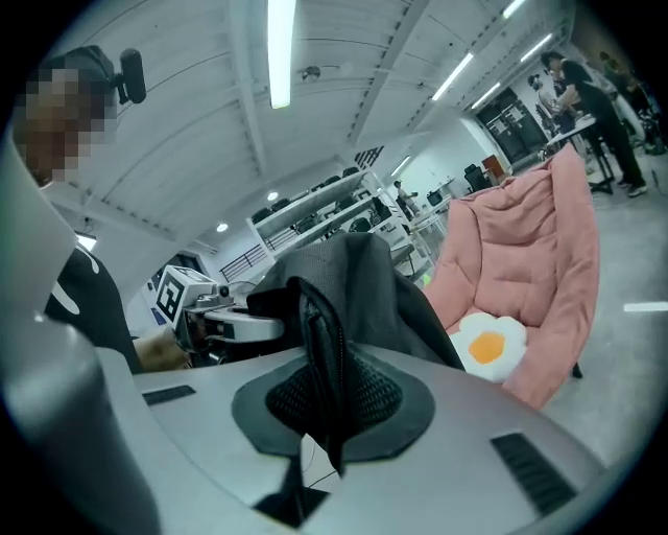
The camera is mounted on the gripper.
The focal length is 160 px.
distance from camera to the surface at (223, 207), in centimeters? It's 243.4 centimeters away.
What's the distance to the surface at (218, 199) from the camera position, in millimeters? Approximately 2301 millimeters.
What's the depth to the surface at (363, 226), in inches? About 93.6 inches.
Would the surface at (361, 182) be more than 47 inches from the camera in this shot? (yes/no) Yes.
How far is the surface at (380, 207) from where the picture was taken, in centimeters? Roughly 226.6 centimeters from the viewpoint.
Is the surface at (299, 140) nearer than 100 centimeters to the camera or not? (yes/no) No.
